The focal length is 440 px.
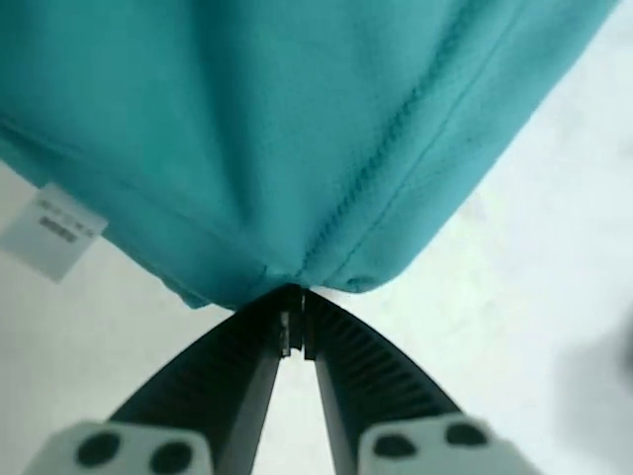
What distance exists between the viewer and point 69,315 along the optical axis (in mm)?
125

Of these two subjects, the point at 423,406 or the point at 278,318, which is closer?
the point at 423,406

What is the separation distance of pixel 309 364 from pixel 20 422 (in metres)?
0.097

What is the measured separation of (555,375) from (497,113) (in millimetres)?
79

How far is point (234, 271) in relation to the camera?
12.2cm

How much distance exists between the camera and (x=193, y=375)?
0.093 m

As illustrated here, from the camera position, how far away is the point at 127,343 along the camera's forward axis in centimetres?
12.9

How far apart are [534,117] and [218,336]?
3.48 inches

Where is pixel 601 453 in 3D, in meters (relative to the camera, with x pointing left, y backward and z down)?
(-0.088, -0.142, 0.069)

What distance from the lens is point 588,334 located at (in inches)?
4.89

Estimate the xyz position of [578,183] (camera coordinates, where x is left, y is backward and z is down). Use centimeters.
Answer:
(-6.0, -10.7, -1.3)

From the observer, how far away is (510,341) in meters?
0.126

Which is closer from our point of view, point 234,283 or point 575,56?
point 575,56

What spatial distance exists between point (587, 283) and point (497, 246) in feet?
0.088

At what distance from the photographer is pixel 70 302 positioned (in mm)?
123

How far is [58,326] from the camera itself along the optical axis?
0.416 feet
